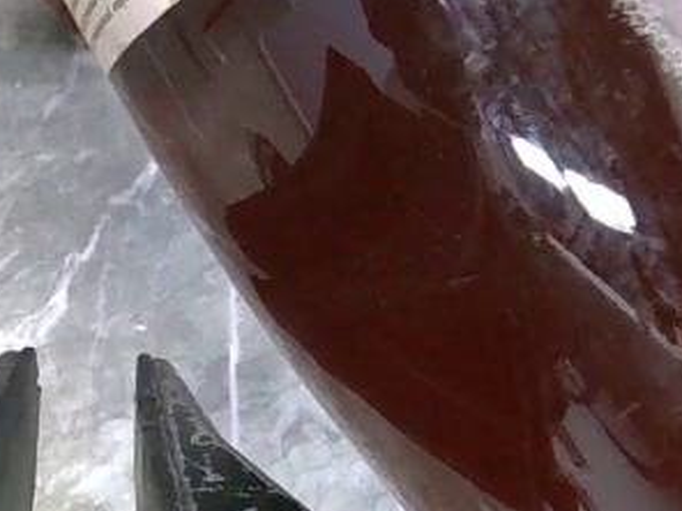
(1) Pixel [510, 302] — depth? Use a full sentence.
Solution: The image puts pixel [510, 302] at a depth of 10.7 centimetres.
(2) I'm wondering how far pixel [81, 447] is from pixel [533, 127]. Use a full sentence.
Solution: A straight line from pixel [533, 127] to pixel [81, 447] would be 18.2 centimetres long.
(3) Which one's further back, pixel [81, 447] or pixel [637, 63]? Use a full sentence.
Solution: Looking at pixel [81, 447] and pixel [637, 63], the one further back is pixel [81, 447].
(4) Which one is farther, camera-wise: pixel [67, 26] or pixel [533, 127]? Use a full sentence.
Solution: Of pixel [67, 26] and pixel [533, 127], the one sitting further away is pixel [67, 26].
